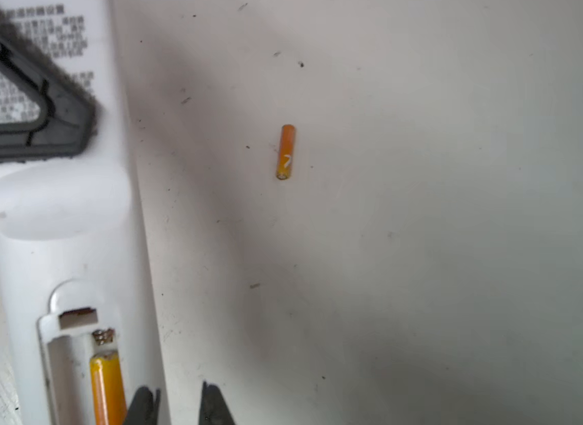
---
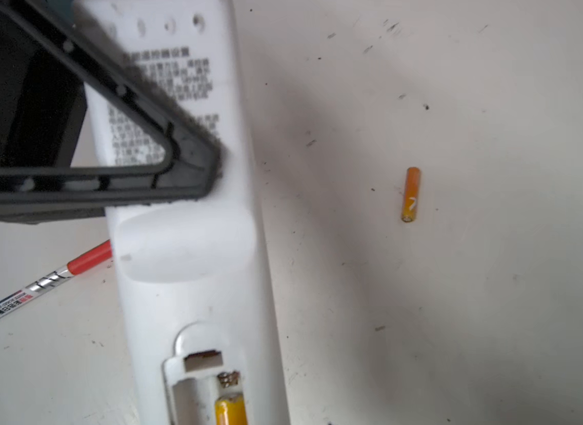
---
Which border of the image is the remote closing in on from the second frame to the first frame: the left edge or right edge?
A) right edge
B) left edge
B) left edge
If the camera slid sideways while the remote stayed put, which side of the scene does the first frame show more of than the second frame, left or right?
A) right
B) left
A) right
